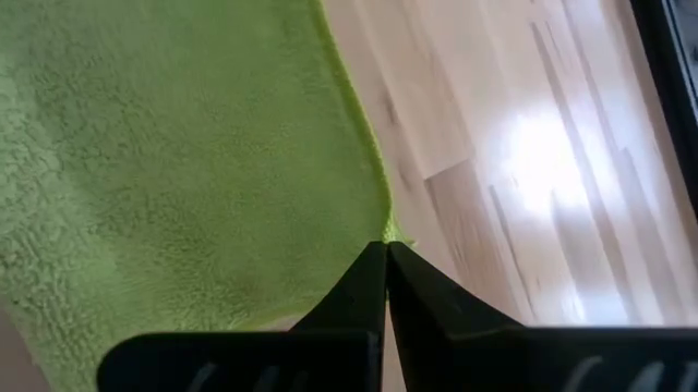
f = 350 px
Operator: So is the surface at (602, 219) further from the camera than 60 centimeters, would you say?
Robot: No
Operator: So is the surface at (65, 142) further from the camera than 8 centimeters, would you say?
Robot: Yes
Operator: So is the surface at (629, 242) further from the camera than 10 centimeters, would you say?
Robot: Yes
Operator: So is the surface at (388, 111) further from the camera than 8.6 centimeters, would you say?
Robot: Yes
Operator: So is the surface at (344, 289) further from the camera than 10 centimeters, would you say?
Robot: No
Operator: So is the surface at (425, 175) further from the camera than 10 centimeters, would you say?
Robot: Yes
